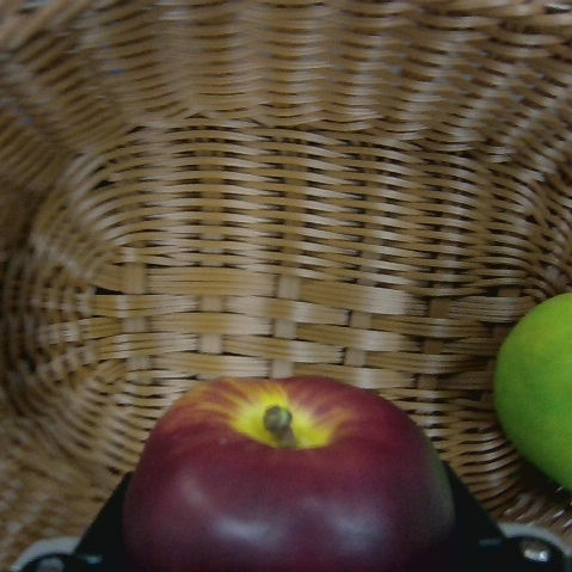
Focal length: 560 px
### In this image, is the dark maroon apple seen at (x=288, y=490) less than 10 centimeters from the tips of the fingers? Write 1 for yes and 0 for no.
1

